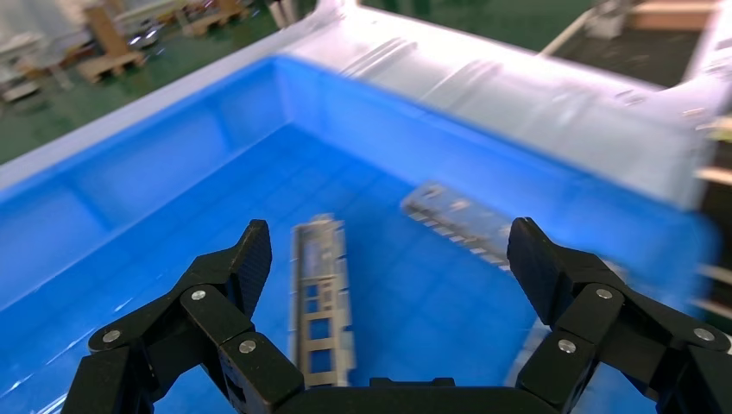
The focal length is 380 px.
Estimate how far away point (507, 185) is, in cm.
26.5
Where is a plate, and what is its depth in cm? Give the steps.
Location: (467, 220)
Edges: (452, 240), (474, 201)
Size in pixels = √((474 - 452)² + (240 - 201)²) = 45 px
Real size ≈ 3.5 cm
Depth = focal length × real size / size in pixels = 380 × 3.5 / 45 = 29.6 cm
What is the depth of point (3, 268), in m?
0.254
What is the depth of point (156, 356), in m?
0.096
